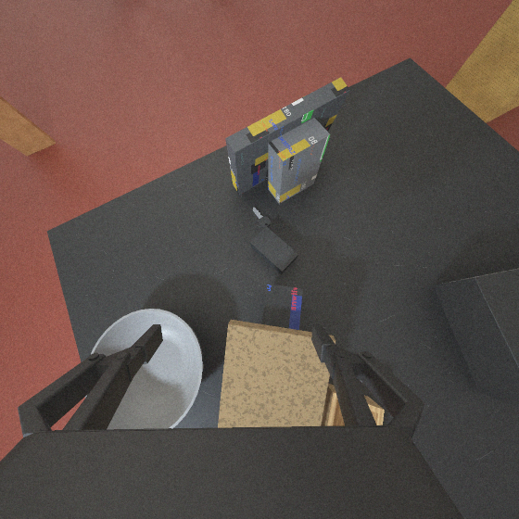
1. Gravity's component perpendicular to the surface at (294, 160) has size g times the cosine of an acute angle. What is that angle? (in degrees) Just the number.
89
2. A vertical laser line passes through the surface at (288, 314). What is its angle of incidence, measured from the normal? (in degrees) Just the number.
0
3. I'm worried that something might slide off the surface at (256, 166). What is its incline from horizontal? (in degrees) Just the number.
79
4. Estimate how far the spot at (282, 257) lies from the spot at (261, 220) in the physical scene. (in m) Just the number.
0.080
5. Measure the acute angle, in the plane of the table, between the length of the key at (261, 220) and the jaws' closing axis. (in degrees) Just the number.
56
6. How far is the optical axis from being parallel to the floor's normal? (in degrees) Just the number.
16
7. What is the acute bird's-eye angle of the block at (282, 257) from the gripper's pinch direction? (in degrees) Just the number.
44
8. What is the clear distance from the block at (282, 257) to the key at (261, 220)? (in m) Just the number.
0.008
